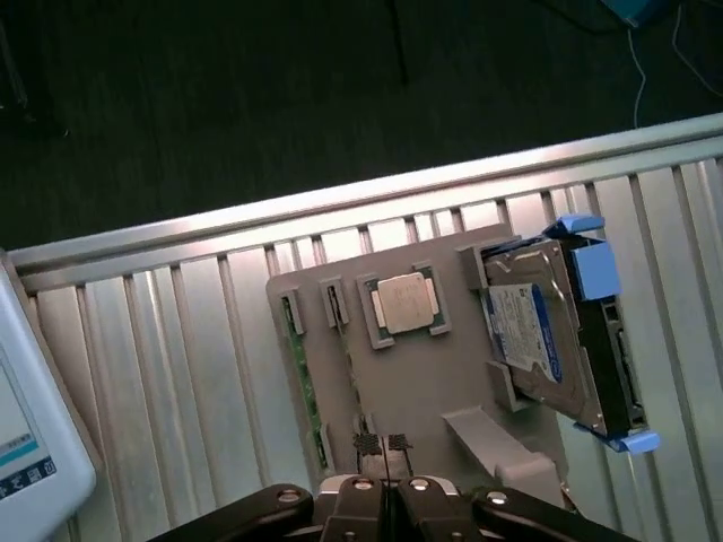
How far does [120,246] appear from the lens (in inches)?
14.41

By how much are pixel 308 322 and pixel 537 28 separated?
4.293 feet

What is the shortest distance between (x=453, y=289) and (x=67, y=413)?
30.9 cm

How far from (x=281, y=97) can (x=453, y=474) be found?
1125mm

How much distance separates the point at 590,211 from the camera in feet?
1.250

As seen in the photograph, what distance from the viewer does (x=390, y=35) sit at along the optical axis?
1250 millimetres

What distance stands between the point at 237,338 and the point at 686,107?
149.0 centimetres

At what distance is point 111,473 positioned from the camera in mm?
357

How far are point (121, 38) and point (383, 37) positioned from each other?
2.397 ft

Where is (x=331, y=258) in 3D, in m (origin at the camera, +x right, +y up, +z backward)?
(-0.024, 0.015, -0.370)

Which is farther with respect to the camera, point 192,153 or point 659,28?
point 659,28

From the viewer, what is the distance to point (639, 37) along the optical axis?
1291 mm

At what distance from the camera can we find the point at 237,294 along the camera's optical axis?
0.367m

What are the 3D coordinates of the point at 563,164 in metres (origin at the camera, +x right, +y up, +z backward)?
(0.178, 0.098, -0.388)

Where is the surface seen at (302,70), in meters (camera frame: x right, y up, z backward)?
(-0.163, 0.573, -1.233)

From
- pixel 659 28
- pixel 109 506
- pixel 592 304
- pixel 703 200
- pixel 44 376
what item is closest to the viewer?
pixel 592 304

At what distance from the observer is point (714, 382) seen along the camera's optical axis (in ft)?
1.245

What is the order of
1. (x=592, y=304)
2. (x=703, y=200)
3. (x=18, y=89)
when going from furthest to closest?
(x=18, y=89) > (x=703, y=200) > (x=592, y=304)

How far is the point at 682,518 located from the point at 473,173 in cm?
34.1

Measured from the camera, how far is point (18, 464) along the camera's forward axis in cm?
31.9

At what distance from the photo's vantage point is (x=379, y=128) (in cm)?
122.7

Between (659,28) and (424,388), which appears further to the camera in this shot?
(659,28)

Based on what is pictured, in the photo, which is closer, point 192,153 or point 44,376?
point 44,376
